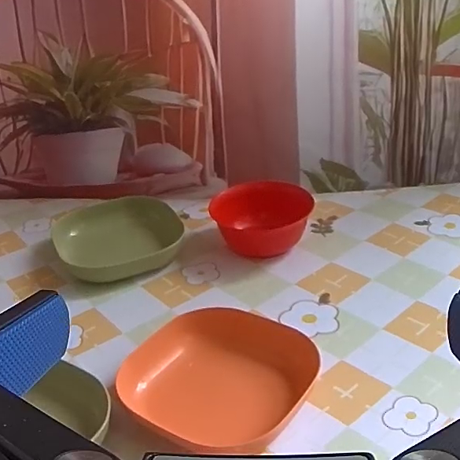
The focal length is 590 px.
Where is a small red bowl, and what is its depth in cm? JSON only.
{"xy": [261, 207], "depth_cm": 69.3}
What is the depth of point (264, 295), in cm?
57.6
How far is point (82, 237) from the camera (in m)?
0.676
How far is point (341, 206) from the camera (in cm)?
74.0
